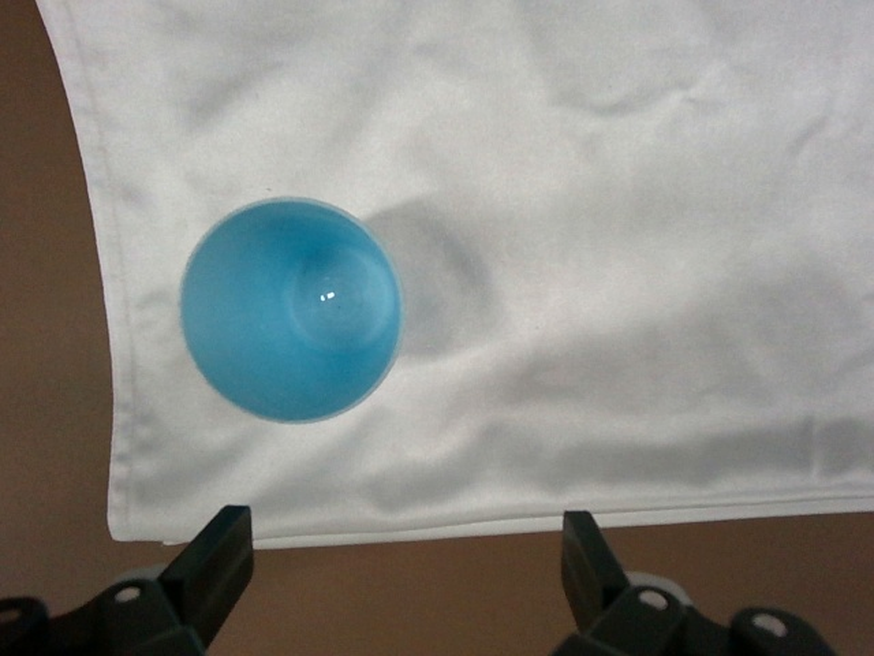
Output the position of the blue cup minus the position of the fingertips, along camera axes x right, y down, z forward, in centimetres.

[-6.2, -7.3, 9.4]

